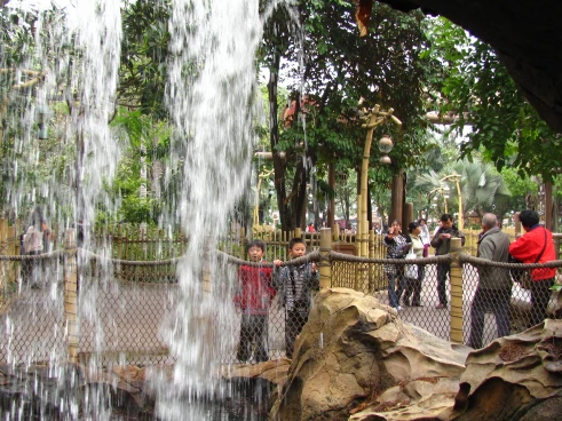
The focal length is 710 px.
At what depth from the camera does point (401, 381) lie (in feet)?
17.5

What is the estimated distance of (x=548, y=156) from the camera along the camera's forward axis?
10.4 meters

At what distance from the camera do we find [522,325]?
23.6 feet

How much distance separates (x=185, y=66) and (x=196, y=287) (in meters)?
6.70

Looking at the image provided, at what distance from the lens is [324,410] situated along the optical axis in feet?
17.6

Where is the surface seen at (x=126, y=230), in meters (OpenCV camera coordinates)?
(-2.51, 0.33, 11.46)

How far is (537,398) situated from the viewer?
11.6ft

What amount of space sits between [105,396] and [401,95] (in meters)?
10.3

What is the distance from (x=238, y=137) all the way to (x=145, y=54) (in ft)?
8.27

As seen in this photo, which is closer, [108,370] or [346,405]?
[346,405]

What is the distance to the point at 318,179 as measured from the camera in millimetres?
18078

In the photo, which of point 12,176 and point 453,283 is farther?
point 12,176

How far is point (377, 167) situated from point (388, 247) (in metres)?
5.70

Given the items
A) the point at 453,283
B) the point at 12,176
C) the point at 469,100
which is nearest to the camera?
the point at 453,283

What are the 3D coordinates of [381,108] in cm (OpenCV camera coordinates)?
(214, -219, 1531)

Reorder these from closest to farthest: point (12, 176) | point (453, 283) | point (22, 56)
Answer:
1. point (453, 283)
2. point (22, 56)
3. point (12, 176)

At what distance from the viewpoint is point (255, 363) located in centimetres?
727

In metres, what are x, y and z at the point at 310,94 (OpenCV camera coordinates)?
(0.63, -2.47, 15.16)

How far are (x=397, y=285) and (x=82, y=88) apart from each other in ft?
25.2

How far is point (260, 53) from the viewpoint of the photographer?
13.8 m

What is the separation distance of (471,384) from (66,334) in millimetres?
4666

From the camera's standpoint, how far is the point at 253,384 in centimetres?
693
